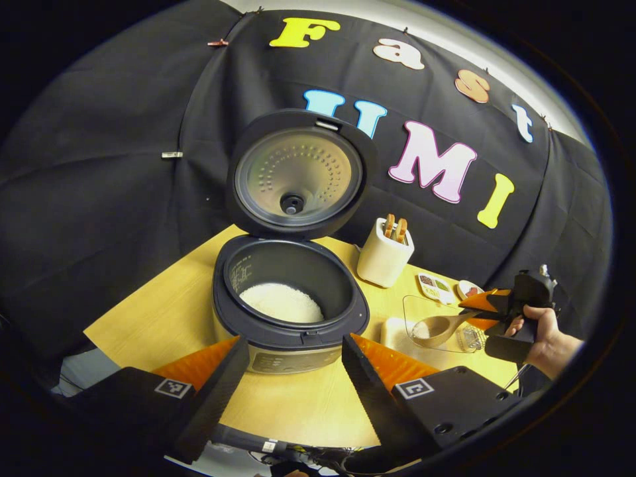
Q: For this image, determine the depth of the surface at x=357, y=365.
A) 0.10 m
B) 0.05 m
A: A
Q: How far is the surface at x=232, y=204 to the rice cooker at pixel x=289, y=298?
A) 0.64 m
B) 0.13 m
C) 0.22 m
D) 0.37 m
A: C
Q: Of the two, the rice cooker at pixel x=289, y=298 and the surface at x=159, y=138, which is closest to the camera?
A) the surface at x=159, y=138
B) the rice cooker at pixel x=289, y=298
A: B
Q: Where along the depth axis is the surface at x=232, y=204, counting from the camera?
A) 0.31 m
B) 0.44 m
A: A
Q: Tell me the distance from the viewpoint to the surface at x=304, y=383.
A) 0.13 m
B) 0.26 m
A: B
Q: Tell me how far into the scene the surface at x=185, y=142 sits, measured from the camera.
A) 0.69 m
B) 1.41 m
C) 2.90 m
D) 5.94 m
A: A
